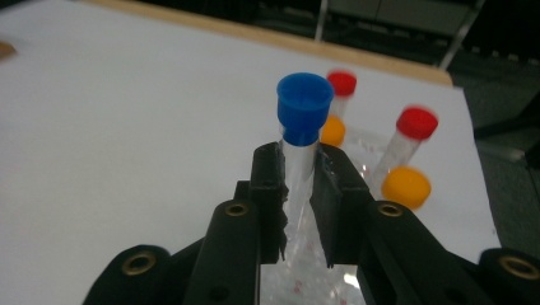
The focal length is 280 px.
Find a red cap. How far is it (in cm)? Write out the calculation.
Position in the image: (417, 123)
Endpoints: (401, 113), (433, 131)
Apparent size = sqrt((433 - 401)^2 + (131 - 113)^2) = 37 px
True size ≈ 2.0 cm
Distance from the camera = focal length * true size / apparent size = 280 * 2.0 / 37 = 15.1 cm
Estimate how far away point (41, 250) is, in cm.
21.9
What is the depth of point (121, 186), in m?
0.266
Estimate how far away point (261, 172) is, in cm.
8.3
